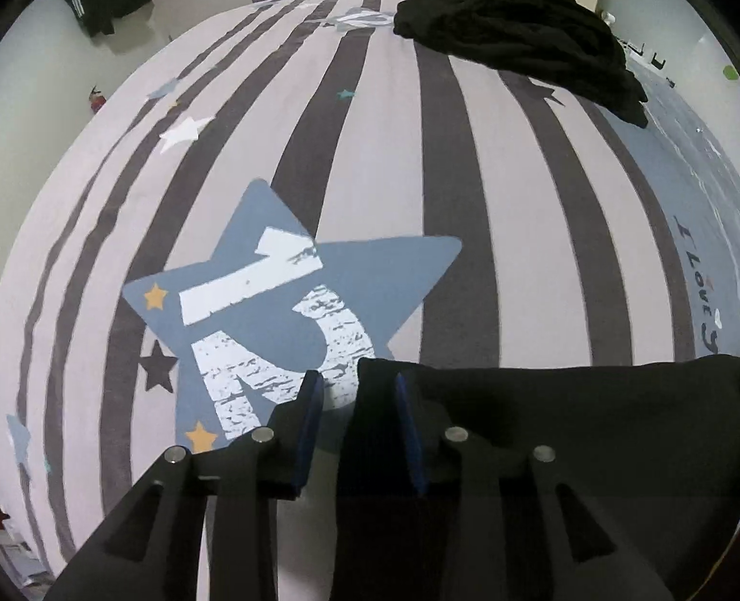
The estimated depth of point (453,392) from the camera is 12.6 centimetres.
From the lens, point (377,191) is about 18.2 centimetres away.
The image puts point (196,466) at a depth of 6.5 centimetres.
